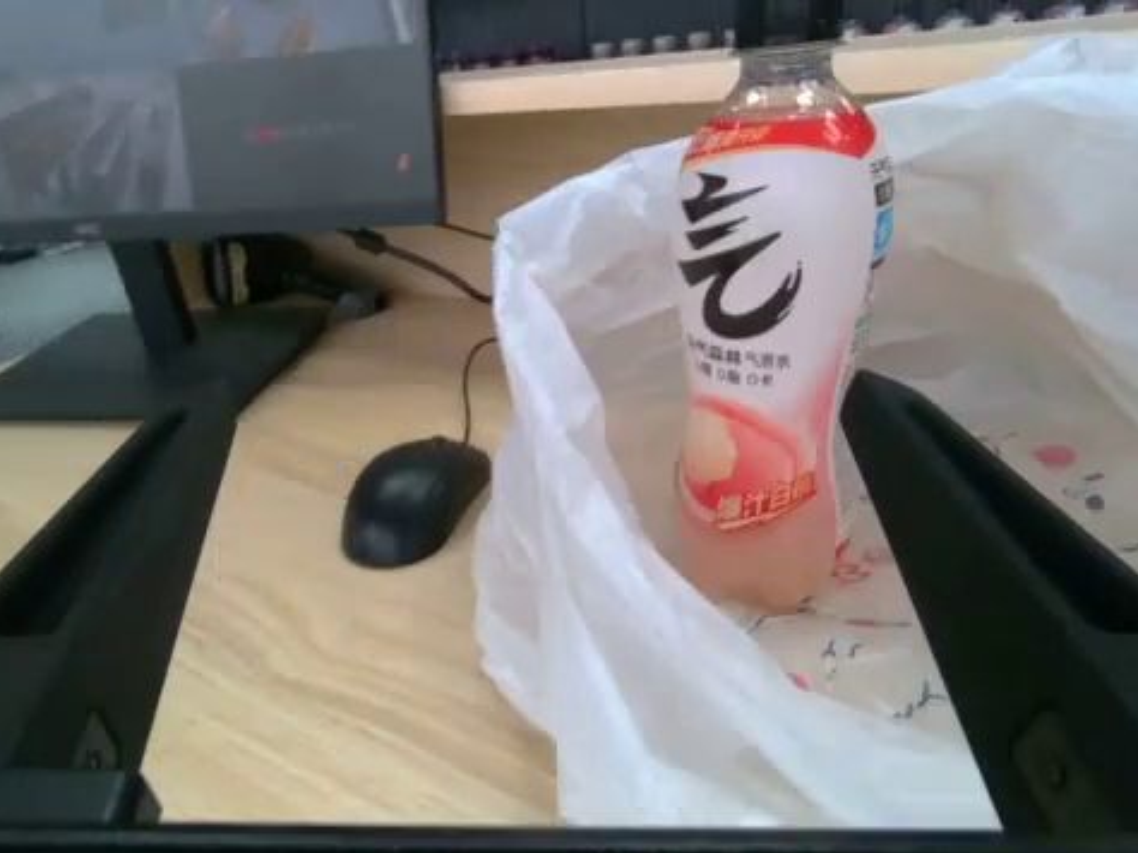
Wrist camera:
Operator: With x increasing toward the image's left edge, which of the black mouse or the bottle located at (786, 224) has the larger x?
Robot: The black mouse.
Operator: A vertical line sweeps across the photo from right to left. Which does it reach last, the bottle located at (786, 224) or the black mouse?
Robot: The black mouse.
